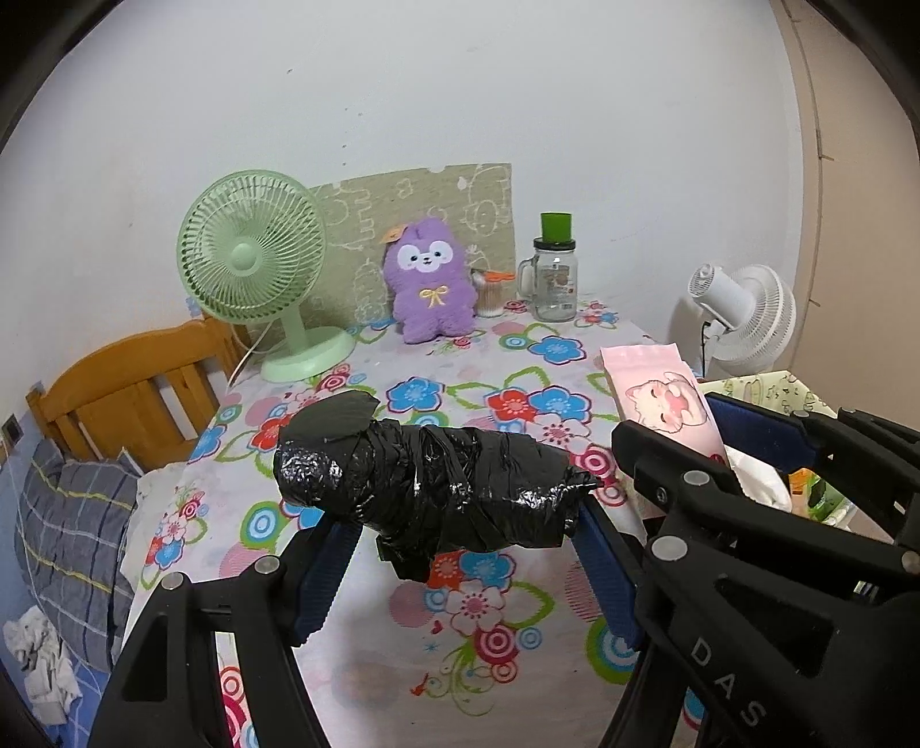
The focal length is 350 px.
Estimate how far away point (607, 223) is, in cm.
64.2
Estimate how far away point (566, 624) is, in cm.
19.4
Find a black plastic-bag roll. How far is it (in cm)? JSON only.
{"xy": [436, 489], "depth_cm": 10.4}
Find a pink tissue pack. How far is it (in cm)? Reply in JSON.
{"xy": [653, 385], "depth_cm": 12.5}
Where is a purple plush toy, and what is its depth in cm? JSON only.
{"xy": [426, 274], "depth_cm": 53.3}
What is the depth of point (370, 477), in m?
0.092
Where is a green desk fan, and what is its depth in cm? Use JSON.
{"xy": [250, 250], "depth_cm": 34.7}
